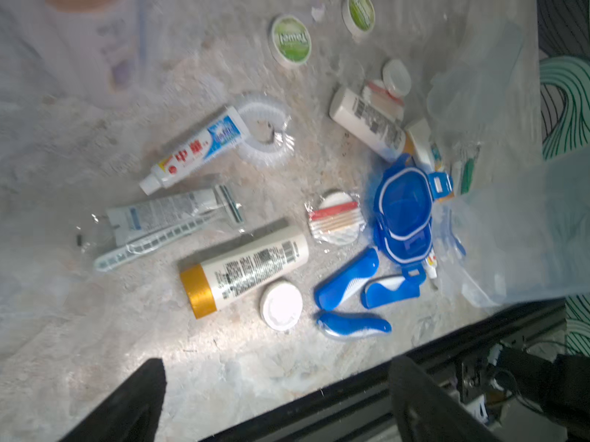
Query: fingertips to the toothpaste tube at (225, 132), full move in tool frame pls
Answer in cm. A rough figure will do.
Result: 5 left; 6 up; 18 forward
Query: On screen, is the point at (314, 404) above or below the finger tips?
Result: below
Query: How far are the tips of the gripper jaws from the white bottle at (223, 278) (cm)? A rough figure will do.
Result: 13
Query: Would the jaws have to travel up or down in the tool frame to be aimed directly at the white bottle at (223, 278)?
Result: down
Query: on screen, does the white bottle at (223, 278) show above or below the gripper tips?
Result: above
